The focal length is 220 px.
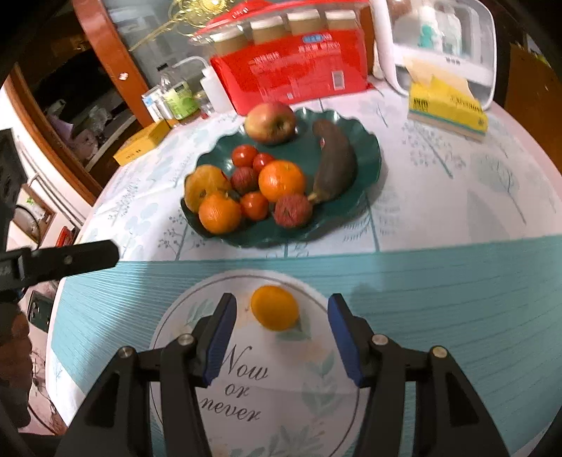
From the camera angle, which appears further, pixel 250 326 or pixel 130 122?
pixel 130 122

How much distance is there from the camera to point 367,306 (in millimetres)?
149

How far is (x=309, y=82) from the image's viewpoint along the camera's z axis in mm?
321

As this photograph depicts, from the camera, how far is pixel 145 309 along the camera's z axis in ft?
0.66

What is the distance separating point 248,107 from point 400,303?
1.372ft

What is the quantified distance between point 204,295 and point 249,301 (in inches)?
1.92

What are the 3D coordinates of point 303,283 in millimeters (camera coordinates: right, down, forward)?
(18, 34, 174)

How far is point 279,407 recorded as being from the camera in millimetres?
124

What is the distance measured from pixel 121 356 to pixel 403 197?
247 millimetres

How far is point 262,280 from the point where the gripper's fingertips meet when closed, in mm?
59

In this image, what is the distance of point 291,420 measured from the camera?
11.7cm

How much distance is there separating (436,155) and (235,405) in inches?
13.59

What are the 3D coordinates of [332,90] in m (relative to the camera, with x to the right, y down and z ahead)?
(0.100, -0.299, 0.338)

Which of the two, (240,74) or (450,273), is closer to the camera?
(450,273)

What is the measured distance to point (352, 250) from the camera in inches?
6.97

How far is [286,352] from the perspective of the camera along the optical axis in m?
0.15

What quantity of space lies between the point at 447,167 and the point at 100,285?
523 millimetres

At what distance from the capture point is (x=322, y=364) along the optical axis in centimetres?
13.5

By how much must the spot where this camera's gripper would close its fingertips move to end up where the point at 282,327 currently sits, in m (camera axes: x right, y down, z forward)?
(0.000, 0.023, 0.012)

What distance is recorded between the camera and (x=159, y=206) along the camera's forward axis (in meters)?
0.30

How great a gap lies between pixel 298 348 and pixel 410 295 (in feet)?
0.31

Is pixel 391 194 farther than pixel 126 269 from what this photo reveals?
No

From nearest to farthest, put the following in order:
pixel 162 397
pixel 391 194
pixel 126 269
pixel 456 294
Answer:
pixel 162 397 → pixel 456 294 → pixel 391 194 → pixel 126 269

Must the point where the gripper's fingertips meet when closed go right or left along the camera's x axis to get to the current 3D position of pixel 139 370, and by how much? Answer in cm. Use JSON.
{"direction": "left", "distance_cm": 5.7}

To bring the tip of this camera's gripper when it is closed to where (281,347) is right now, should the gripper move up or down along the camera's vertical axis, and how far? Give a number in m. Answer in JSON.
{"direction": "down", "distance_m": 0.044}

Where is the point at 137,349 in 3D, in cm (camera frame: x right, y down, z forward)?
(-16.0, 11.9, 17.6)

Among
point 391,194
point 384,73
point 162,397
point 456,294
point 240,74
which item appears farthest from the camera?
point 384,73
